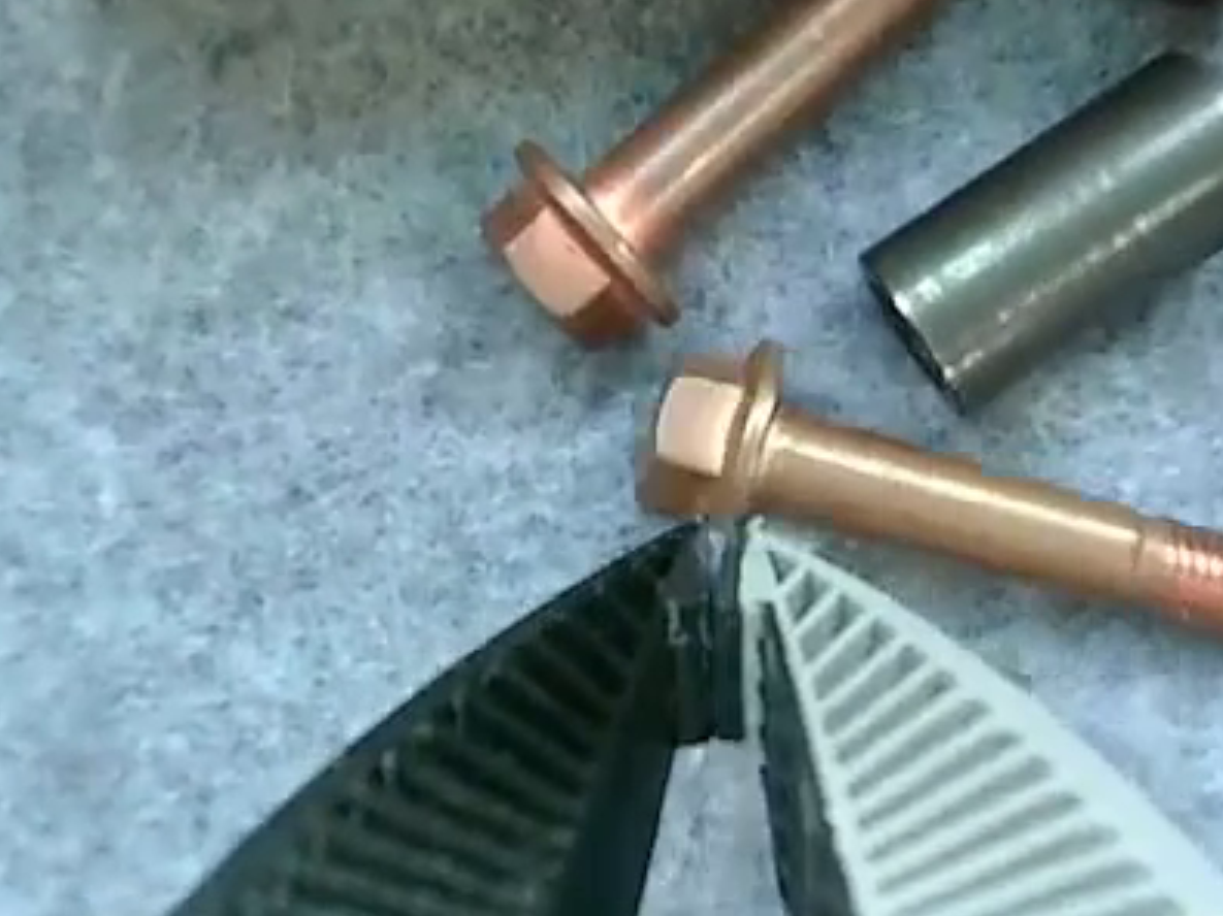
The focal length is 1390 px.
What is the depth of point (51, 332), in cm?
13.0
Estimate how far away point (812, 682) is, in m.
0.102
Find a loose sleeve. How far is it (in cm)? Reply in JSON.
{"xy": [1079, 224], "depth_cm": 11.6}
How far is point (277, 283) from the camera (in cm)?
13.0
